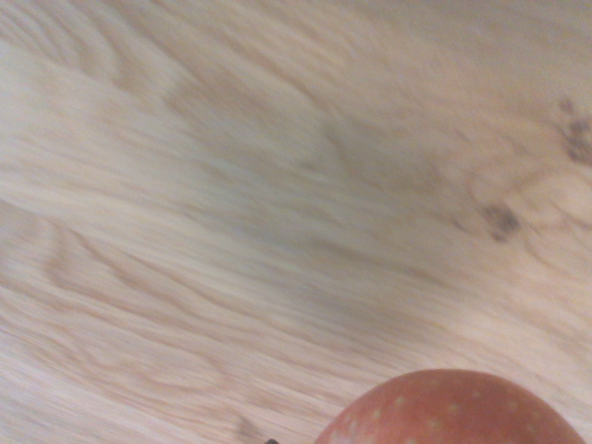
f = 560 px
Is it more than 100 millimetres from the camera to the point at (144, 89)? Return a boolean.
true
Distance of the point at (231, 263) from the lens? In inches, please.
8.0 inches
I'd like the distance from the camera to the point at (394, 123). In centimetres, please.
19.1 centimetres
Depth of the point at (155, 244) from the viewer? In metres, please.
0.208 metres
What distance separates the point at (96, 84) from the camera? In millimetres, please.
202 millimetres
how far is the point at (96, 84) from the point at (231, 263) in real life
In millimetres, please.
80 millimetres
